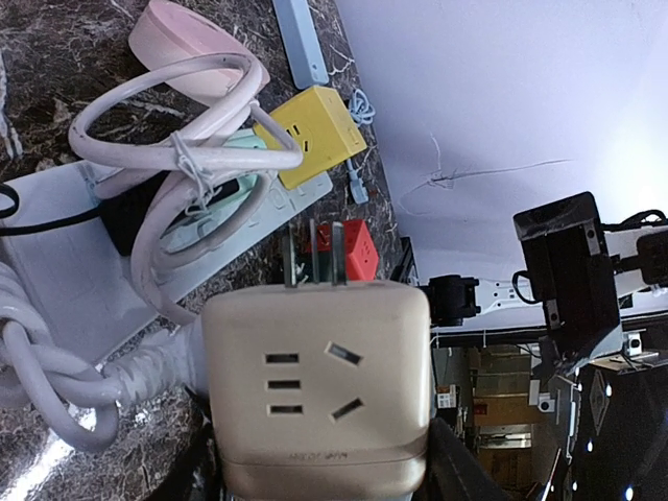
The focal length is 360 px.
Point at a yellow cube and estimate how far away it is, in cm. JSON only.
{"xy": [314, 117], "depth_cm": 26.7}
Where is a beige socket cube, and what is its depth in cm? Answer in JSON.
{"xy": [318, 365], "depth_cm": 7.6}
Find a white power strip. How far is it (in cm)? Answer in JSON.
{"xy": [70, 268], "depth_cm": 15.3}
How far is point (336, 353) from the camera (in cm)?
7.7
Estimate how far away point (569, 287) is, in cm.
21.7
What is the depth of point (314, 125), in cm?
27.1
